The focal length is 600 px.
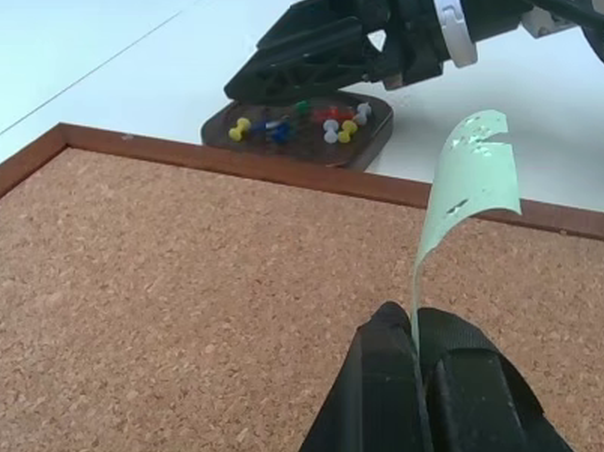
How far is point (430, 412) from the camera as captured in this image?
66 millimetres

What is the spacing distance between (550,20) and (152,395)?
0.213 m

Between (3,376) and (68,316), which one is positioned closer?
(3,376)

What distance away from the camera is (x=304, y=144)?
307mm

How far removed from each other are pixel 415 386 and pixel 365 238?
0.173m

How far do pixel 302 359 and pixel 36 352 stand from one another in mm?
86

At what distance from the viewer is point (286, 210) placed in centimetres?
25.7

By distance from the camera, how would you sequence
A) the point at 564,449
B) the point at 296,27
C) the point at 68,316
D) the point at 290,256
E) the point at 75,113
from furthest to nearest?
the point at 75,113
the point at 296,27
the point at 290,256
the point at 68,316
the point at 564,449

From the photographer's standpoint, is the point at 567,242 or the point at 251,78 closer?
the point at 567,242

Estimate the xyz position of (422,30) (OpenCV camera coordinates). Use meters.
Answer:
(0.052, -0.082, 0.254)

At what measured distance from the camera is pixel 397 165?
11.85 inches

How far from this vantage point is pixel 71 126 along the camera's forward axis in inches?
13.02

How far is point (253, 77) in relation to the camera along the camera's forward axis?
284mm

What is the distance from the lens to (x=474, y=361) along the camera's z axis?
2.77 inches

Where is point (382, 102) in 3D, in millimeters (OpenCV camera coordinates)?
(46, -69, 339)

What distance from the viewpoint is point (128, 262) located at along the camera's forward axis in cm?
23.3

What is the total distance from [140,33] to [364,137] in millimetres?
250

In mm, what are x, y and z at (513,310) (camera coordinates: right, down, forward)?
(74, 29, 199)

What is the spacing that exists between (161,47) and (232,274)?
28.4 centimetres

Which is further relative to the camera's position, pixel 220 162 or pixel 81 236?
pixel 220 162

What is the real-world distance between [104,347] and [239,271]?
0.055 m

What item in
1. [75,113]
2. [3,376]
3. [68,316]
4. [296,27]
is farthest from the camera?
[75,113]

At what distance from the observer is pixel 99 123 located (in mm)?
351
